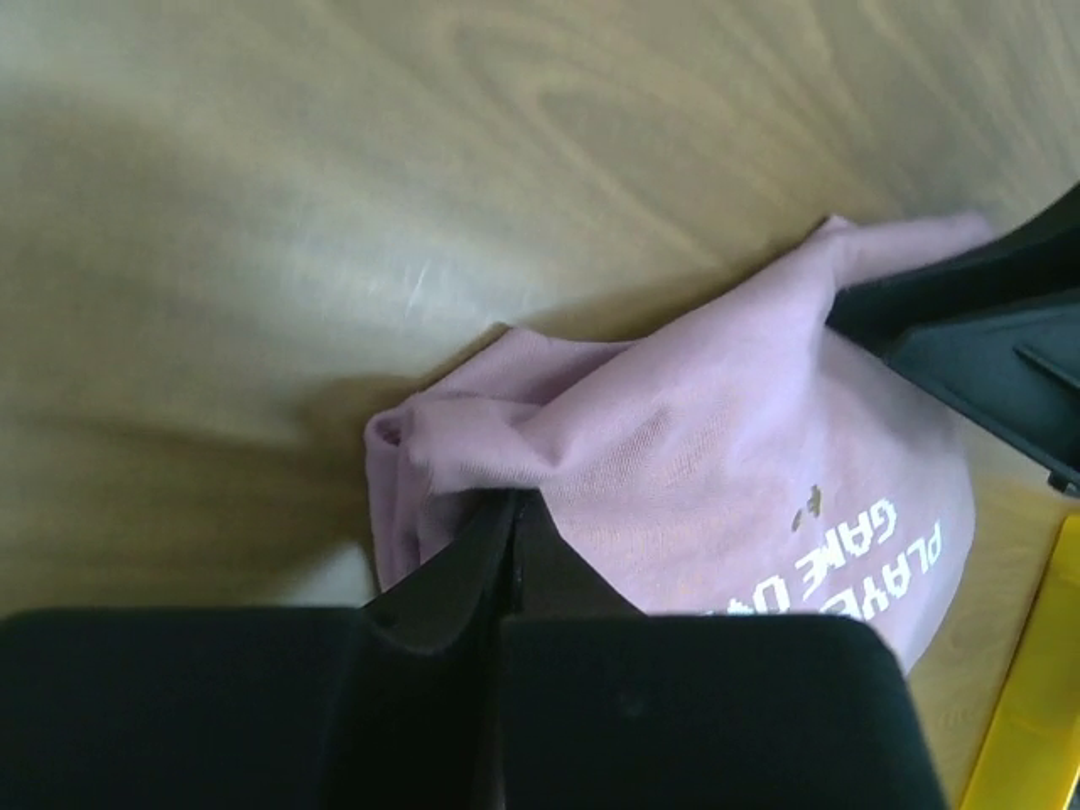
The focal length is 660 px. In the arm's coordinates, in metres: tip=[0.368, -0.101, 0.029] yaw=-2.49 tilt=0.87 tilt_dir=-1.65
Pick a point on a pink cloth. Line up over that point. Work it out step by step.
Pink cloth: pixel (733, 463)
Spot straight below the gripper: (482, 479)
Error right in the picture ≈ 0.070 m
Error up in the picture ≈ -0.006 m (as if seen from straight overhead; perspective puts the point's pixel above the landing spot)
Picture right, in the arm's axes = (cos(yaw), sin(yaw)) = (cos(-2.49), sin(-2.49)) = (-0.795, -0.606)
Picture up, in the arm's axes = (-sin(yaw), cos(yaw)) = (0.606, -0.795)
Move = error right * picture right + error up * picture up = 0.070 * (-0.795, -0.606) + (-0.006) * (0.606, -0.795) = (-0.059, -0.038) m
New position = tip + move = (0.368, -0.101) + (-0.059, -0.038) = (0.309, -0.139) m
Distance to move = sqrt((-0.059)^2 + (-0.038)^2) = 0.070 m
Lined up already (within 0.02 m)? 0.070 >= 0.02, so no
